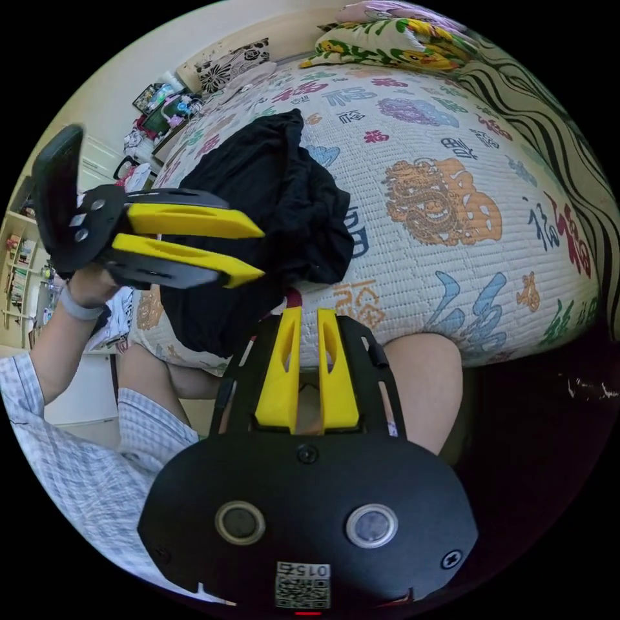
- Taking depth into account, what's the distance between the spot at pixel x=384, y=243 and the spot at pixel x=408, y=183? Report lengths in mm. A rough figure will do.
- 118 millimeters
- Distance, the spot at pixel x=471, y=299 to the spot at pixel x=402, y=303? Report lengths in mm. A rough figure will do.
- 92 millimeters
- The spot at pixel x=423, y=307 is how far from the spot at pixel x=412, y=194? Report lengths in mm. A rough figure will do.
- 165 millimeters
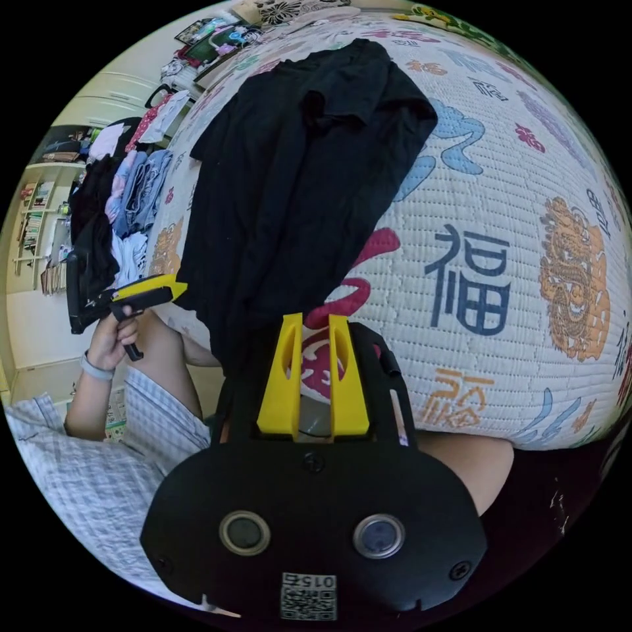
- Taking depth into account, what's the distance between the spot at pixel x=351, y=200 and the spot at pixel x=436, y=369? Report lengths in mm. A rough figure will do.
- 167 millimeters
- Distance, the spot at pixel x=422, y=262 to the spot at pixel x=397, y=324? Report lengths in mm. A rough figure will do.
- 57 millimeters
- The spot at pixel x=469, y=422 is how far from the spot at pixel x=217, y=268? Report lengths in mm. A rough figure will do.
- 331 millimeters
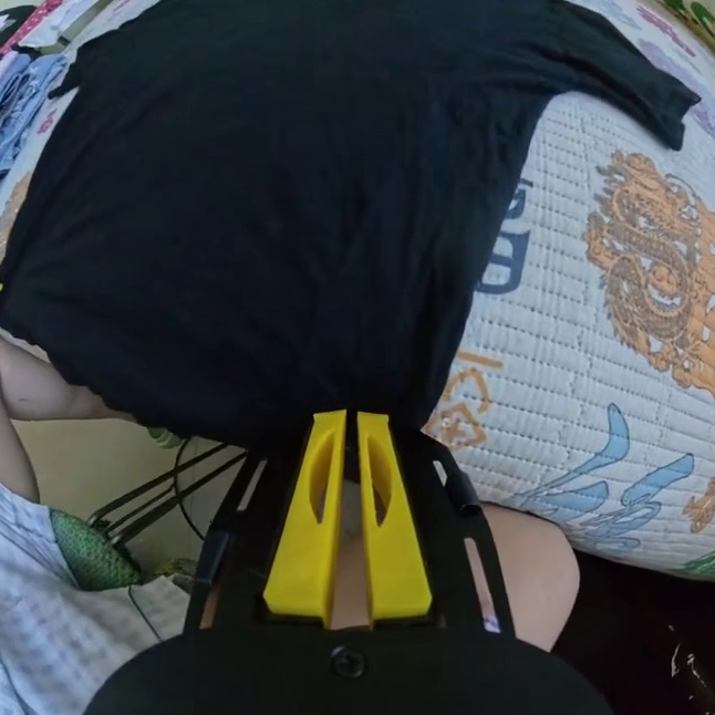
- Taking depth into account, what's the distance between the spot at pixel x=422, y=323 and the spot at pixel x=239, y=588? Report lengths in mm. A rough figure will do.
- 145 millimeters
- Distance, the spot at pixel x=511, y=439 to the spot at pixel x=522, y=338? Report lengths in mm. A rough figure will do.
- 56 millimeters
- The spot at pixel x=106, y=570 is how far from the spot at pixel x=619, y=293? Report lengths in mm. A rough figure will do.
- 491 millimeters
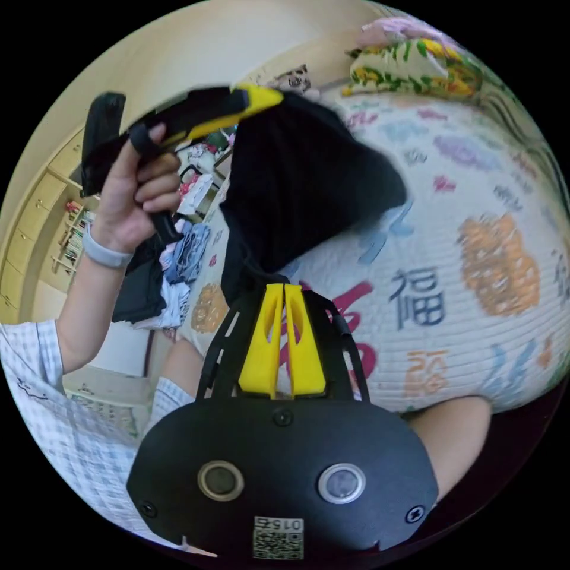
- Taking depth into account, what's the distance between the spot at pixel x=413, y=322 and the spot at pixel x=189, y=386? Report lengths in mm. A rough figure will do.
- 529 millimeters
- Distance, the spot at pixel x=215, y=166 to the spot at pixel x=225, y=369? Report lengths in mm. A rough figure will do.
- 2347 millimeters
- The spot at pixel x=376, y=267 is how far from the spot at pixel x=193, y=276? Report lengths in mm. A rough figure will do.
- 671 millimeters
